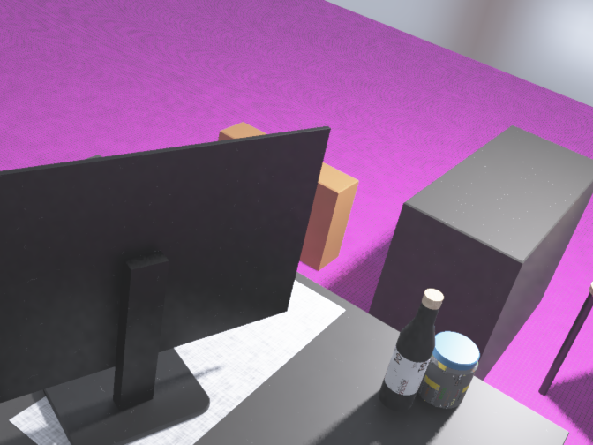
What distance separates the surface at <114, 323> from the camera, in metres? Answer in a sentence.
I'd say 1.018 m.

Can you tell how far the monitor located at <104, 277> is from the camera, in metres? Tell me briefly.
Approximately 0.960 m.

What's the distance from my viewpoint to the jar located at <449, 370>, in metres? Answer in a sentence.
The camera is 1.184 m from the jar located at <449, 370>.

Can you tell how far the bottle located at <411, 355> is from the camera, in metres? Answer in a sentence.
That's 1.141 m.

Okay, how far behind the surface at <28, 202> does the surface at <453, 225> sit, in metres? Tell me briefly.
Something like 1.118 m.

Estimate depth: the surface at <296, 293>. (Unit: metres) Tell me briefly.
Depth: 1.423 m.

